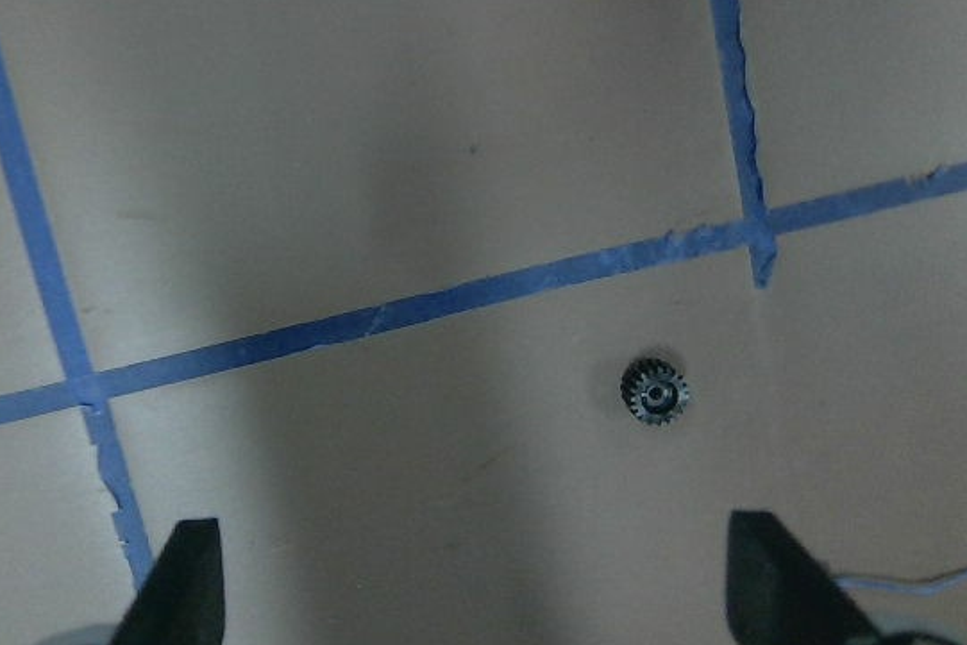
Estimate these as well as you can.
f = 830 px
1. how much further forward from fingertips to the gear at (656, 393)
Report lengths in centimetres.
~11.4 centimetres.
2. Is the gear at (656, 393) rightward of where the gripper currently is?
Yes.
